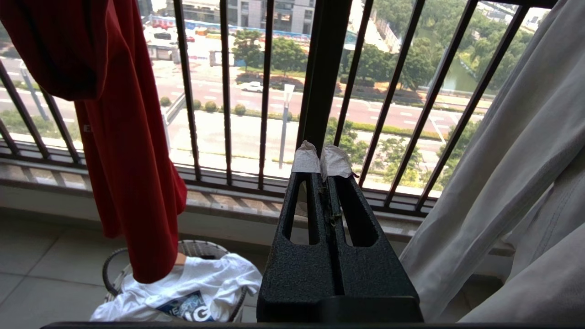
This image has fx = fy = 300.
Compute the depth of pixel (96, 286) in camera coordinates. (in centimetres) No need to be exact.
119 cm
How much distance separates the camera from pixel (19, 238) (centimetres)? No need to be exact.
132 cm
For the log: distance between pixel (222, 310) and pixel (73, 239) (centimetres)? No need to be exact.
99 cm
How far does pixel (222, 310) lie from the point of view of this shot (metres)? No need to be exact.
0.76 m
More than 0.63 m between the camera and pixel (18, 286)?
yep
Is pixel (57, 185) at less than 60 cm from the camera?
nope
